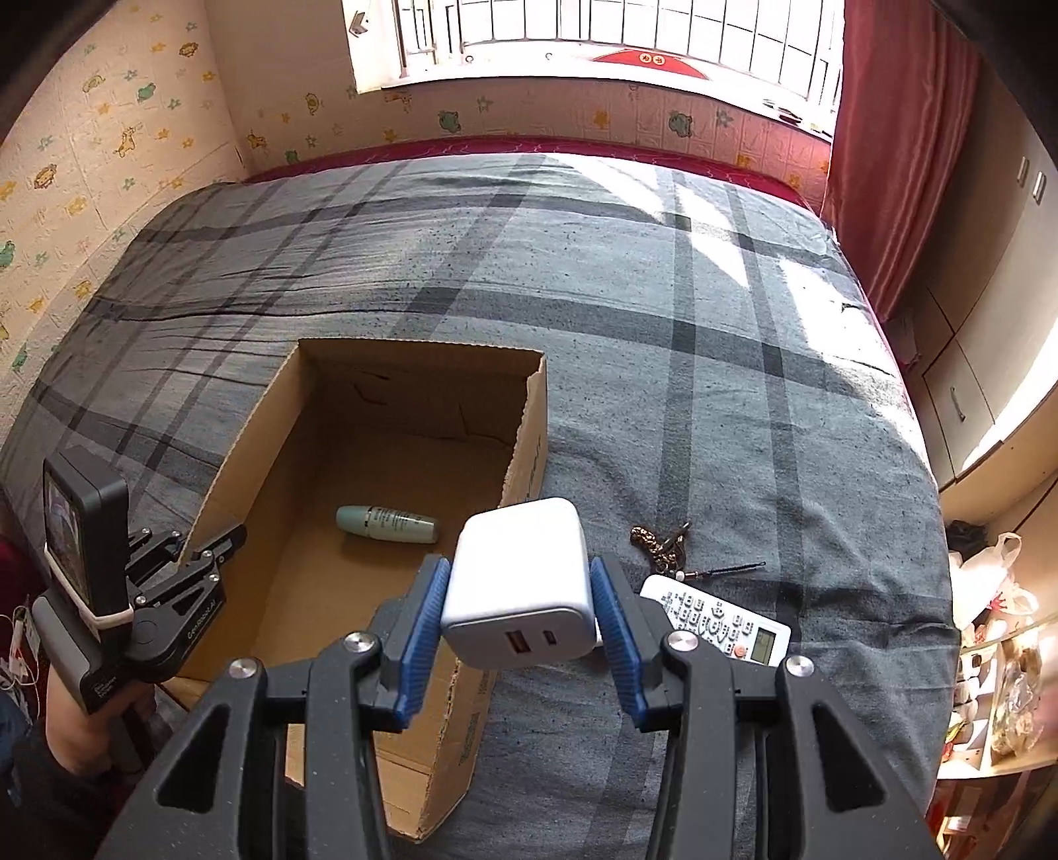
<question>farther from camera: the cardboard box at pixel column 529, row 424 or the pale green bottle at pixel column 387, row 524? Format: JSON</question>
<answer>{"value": "pale green bottle"}</answer>
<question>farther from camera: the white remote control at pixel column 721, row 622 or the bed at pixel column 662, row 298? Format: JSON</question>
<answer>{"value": "bed"}</answer>
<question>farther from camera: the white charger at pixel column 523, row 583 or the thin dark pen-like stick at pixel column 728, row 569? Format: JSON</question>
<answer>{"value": "thin dark pen-like stick"}</answer>
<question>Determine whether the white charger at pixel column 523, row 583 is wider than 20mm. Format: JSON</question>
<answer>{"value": true}</answer>
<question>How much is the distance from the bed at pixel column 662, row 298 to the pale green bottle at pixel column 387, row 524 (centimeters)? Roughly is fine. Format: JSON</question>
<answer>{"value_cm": 41}</answer>
